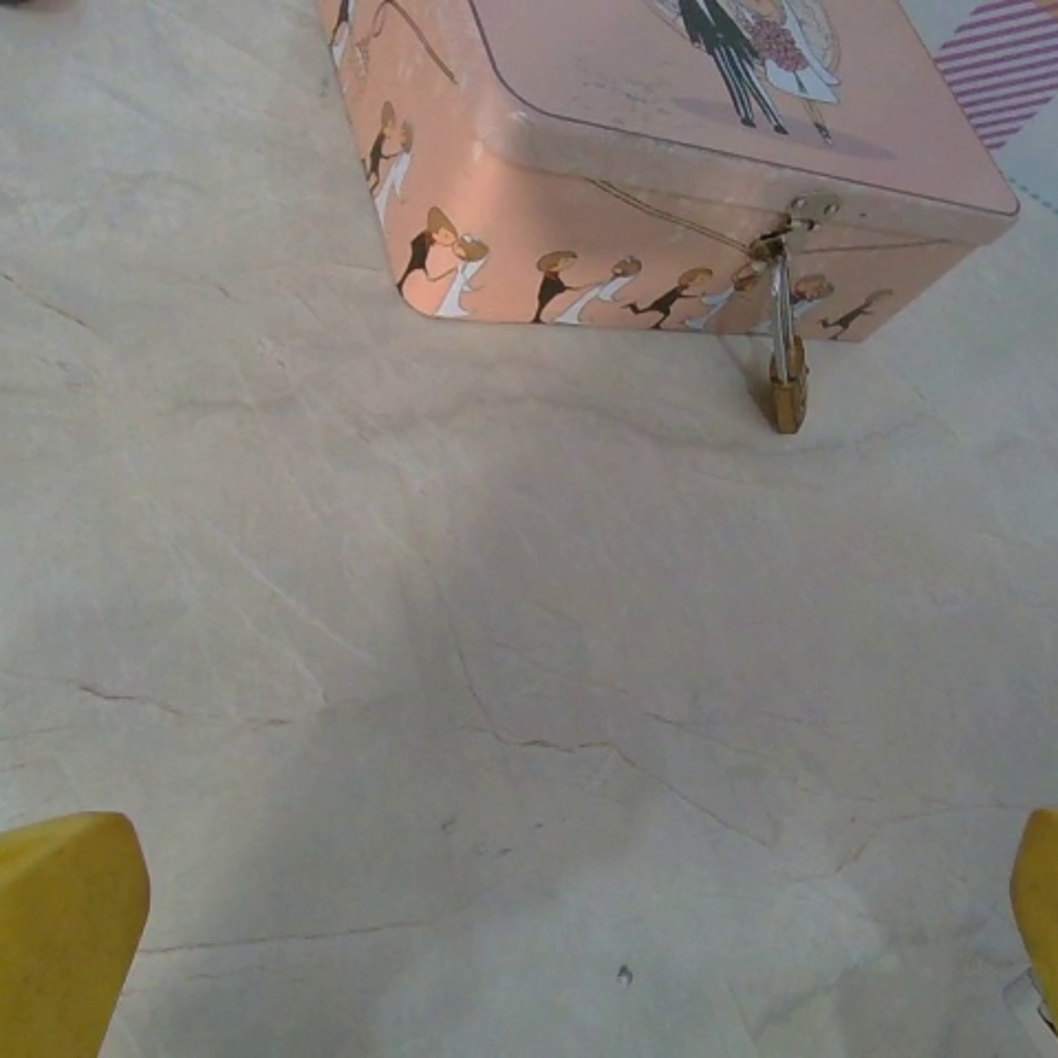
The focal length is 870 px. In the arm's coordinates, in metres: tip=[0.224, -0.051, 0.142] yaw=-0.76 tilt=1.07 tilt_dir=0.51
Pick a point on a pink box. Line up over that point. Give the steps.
Pink box: at (651, 133)
Where the gripper would land: (294, 957)
Error right in the image: about 0.045 m
Error up in the image: about 0.203 m
Image right, in the arm's axes = (cos(yaw), sin(yaw)) = (cos(-0.76), sin(-0.76)) = (0.725, -0.689)
Image up, in the arm's axes = (-sin(yaw), cos(yaw)) = (0.689, 0.725)
Move = error right * image right + error up * image up = 0.045 * (0.725, -0.689) + 0.203 * (0.689, 0.725) = (0.172, 0.116) m
New position = tip + move = (0.224, -0.051) + (0.172, 0.116) = (0.396, 0.065) m
Length of the move = sqrt(0.172^2 + 0.116^2) = 0.207 m
Lined up before the move (within 0.02 m)? 0.207 >= 0.02, so no
